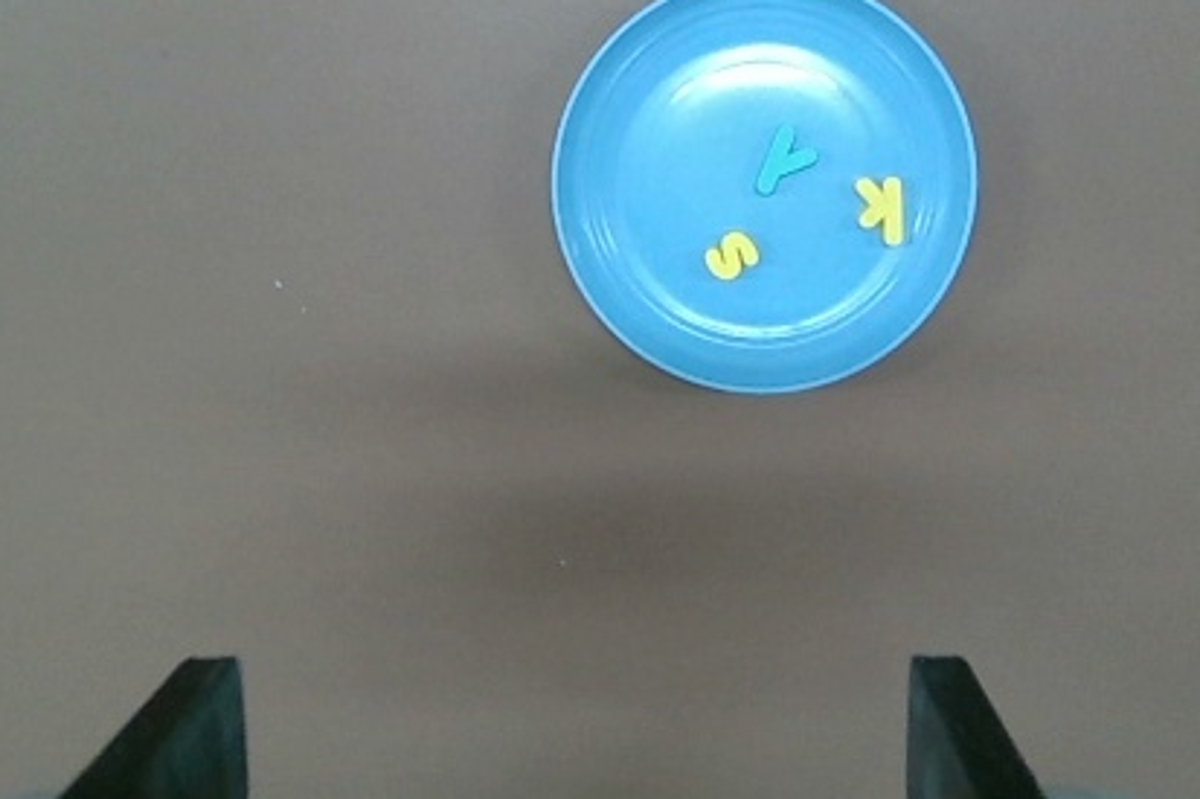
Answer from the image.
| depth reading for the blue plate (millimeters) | 540 |
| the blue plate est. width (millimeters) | 197 |
